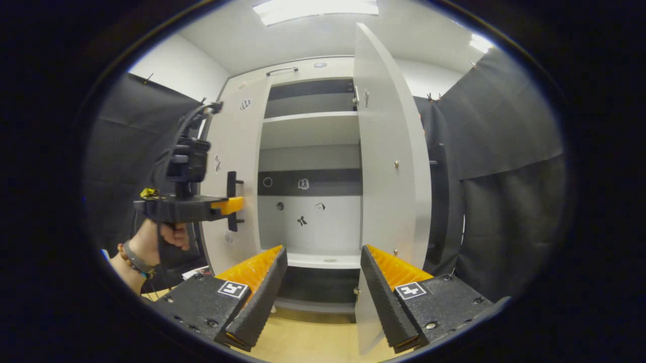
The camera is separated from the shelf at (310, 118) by 17.5 in.
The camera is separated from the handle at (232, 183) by 12.0 in.
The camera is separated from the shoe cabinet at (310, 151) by 28.3 in.
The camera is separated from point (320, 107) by 24.8 in.
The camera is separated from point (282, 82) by 17.6 in.
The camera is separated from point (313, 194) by 28.3 in.
